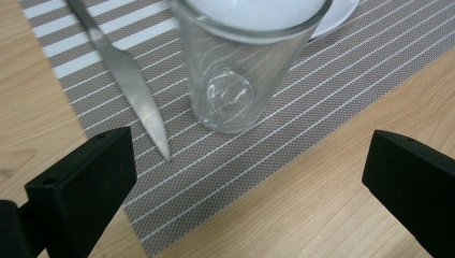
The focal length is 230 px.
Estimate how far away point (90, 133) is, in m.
0.170
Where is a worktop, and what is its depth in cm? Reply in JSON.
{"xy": [299, 214], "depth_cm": 16.5}
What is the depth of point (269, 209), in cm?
16.4
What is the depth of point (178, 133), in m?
0.176
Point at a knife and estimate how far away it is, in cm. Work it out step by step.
Position in the image: (126, 81)
Endpoints: (115, 80), (138, 66)
Apparent size = sqrt((138 - 115)^2 + (80 - 66)^2) = 27 px
Physical size ≈ 2.1 cm
Depth = focal length * physical size / apparent size = 230 * 2.1 / 27 = 17.9 cm
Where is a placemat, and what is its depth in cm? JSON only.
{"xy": [332, 91], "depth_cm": 19.9}
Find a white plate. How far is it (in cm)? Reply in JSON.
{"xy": [338, 18], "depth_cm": 20.5}
